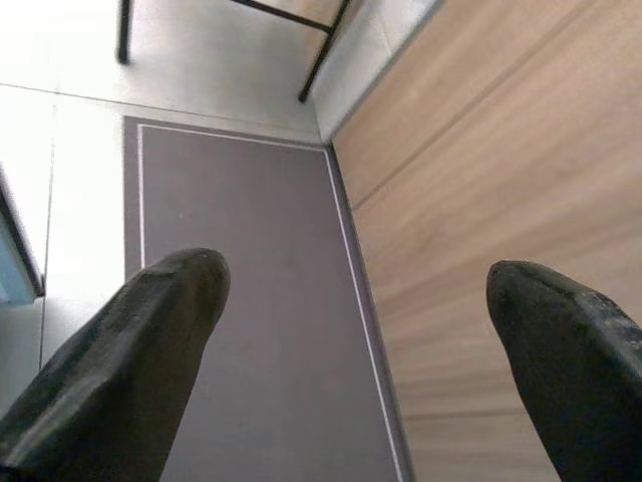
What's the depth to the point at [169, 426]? 7.2 cm.
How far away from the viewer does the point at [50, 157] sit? 83.6 cm.
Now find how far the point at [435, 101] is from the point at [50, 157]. 78.6 cm.
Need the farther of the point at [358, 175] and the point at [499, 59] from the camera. The point at [358, 175].
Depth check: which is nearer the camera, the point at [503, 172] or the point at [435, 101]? The point at [503, 172].
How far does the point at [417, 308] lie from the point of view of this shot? 82.5 cm.
